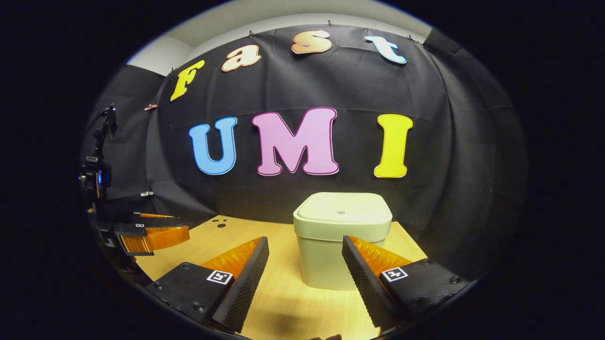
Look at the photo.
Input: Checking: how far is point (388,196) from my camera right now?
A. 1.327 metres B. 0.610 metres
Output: B. 0.610 metres
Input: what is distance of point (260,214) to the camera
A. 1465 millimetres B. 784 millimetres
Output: B. 784 millimetres
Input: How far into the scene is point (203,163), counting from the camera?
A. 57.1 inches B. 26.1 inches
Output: B. 26.1 inches
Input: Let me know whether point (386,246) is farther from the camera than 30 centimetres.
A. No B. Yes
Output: B. Yes
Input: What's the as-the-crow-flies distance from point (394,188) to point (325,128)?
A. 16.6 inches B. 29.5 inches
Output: A. 16.6 inches
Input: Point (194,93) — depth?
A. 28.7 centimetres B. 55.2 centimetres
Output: B. 55.2 centimetres
